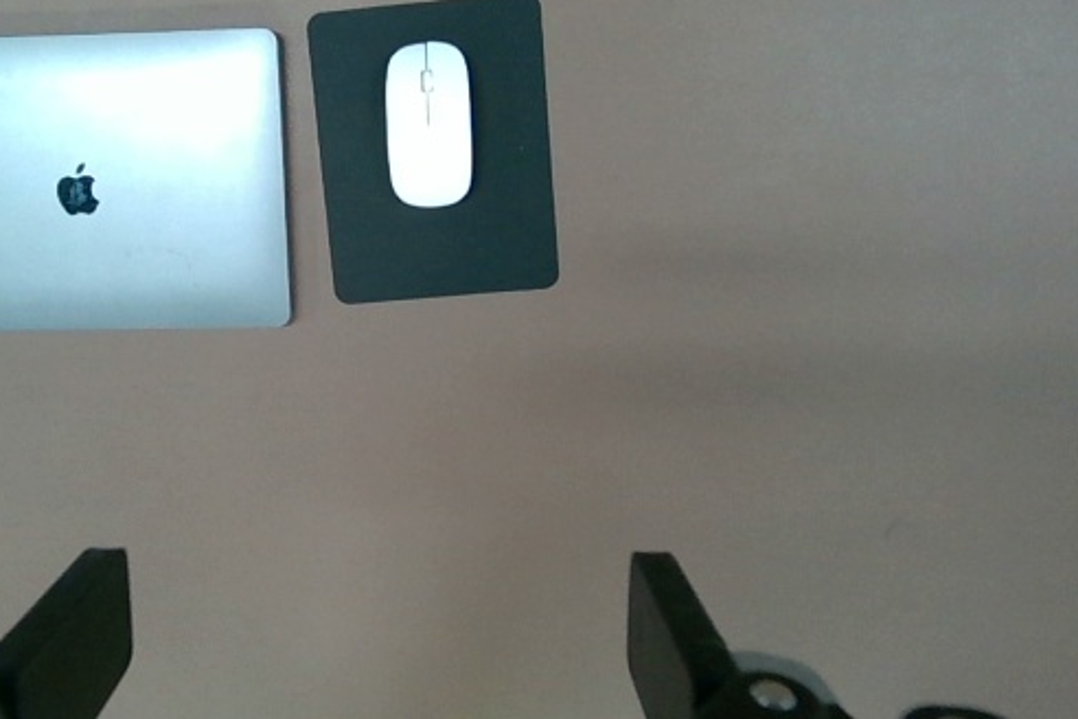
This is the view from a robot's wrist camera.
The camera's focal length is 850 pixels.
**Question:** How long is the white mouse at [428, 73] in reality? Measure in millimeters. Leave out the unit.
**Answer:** 113

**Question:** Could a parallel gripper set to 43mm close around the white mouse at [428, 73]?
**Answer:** no

